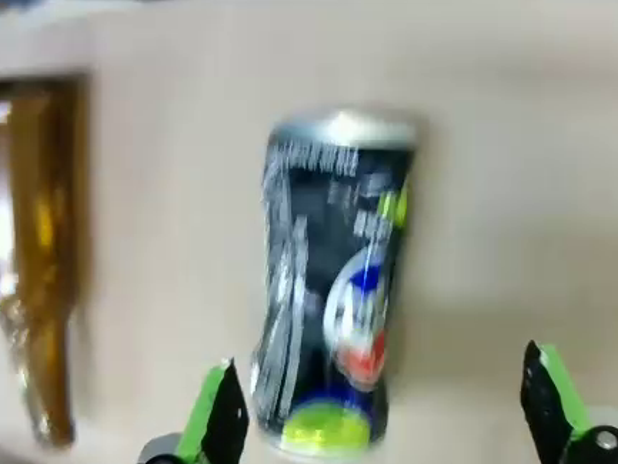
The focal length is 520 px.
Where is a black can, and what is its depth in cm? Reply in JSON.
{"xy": [340, 162], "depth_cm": 15.6}
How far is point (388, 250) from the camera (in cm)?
16.3
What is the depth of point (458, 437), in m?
0.208
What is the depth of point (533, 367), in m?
0.135
